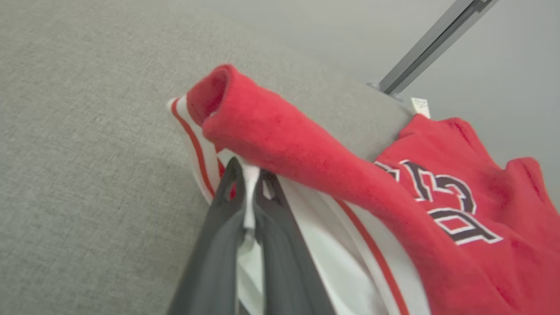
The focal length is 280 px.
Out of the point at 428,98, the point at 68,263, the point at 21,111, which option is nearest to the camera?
the point at 68,263

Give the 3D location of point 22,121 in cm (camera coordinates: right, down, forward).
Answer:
(-16.1, -2.2, 15.5)

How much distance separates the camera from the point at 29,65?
18.1 cm

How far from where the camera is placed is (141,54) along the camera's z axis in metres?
0.235

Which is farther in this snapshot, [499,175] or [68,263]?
[499,175]

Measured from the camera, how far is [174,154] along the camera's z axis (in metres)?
0.187

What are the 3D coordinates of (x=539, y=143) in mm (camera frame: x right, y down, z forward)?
(683, -36, 758)

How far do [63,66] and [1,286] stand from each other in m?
0.156

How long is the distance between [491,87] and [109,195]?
813 millimetres

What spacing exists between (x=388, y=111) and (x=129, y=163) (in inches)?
12.21

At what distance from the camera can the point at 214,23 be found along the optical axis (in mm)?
330

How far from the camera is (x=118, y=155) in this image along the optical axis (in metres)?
0.170

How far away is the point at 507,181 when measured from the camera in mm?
302

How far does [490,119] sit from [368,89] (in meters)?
0.538

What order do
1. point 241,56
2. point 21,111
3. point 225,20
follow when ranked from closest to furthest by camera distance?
1. point 21,111
2. point 241,56
3. point 225,20

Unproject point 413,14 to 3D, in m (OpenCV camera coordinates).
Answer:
(0.278, -0.299, 0.580)

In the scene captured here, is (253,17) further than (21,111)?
Yes

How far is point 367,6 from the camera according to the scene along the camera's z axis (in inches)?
22.77

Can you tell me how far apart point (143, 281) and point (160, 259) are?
0.53 inches

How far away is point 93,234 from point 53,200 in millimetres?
30

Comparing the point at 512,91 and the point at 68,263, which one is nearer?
the point at 68,263

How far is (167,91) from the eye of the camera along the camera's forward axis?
8.59 inches

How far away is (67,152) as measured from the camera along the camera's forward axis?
157mm
